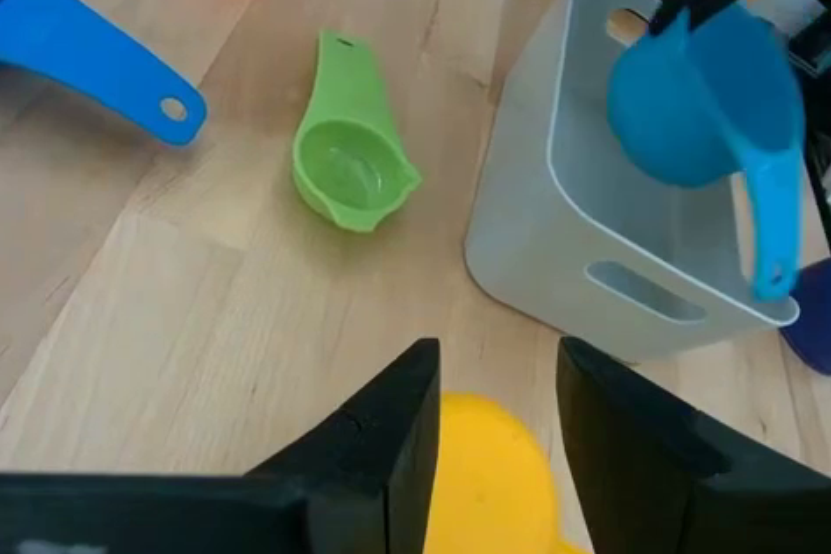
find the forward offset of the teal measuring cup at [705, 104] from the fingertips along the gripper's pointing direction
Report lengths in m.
~0.163 meters.

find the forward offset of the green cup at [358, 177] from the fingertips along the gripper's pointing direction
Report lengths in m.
~0.167 meters.

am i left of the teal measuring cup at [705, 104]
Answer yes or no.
Yes.

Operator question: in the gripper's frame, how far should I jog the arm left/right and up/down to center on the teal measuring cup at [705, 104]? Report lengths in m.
0.106 meters to the right, then 0.035 meters up.

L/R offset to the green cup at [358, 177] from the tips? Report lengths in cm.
5.0 centimeters to the left.

